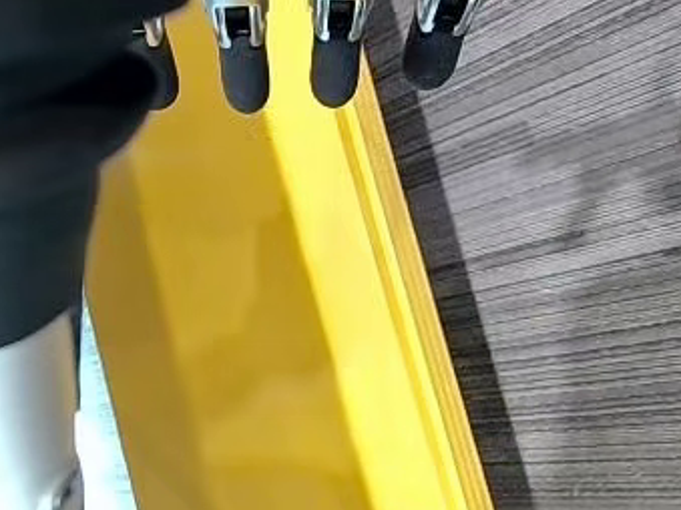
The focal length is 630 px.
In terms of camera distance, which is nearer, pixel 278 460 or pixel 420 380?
pixel 420 380

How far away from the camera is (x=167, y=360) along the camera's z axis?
606mm

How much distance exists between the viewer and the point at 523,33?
0.58m

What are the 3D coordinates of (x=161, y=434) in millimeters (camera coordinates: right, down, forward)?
(-176, 176, 632)

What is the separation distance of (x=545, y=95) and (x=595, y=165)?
0.254 feet

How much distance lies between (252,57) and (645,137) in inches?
18.85

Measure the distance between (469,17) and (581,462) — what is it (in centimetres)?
57.0

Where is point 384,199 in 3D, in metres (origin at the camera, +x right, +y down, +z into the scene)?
(0.032, -0.041, 0.460)

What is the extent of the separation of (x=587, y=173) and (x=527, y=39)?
135 millimetres

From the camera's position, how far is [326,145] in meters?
0.46

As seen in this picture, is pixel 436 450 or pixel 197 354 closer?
pixel 436 450

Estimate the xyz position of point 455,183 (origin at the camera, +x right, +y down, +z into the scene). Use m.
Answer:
(0.114, -0.072, 0.632)

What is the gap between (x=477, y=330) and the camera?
0.65 m

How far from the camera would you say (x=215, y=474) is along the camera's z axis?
0.59m

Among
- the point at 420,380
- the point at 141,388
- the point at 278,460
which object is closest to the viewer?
the point at 420,380

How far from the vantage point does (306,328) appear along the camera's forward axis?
499mm

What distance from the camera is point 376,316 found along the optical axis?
0.46 m

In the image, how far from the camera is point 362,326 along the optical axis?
46.8 centimetres

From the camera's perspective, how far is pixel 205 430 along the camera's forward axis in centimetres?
59.1

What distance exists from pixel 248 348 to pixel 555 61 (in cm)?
37.4

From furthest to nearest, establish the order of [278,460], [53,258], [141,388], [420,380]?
[141,388] > [278,460] > [420,380] > [53,258]

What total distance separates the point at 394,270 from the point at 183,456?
30.8cm

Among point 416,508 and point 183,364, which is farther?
point 183,364
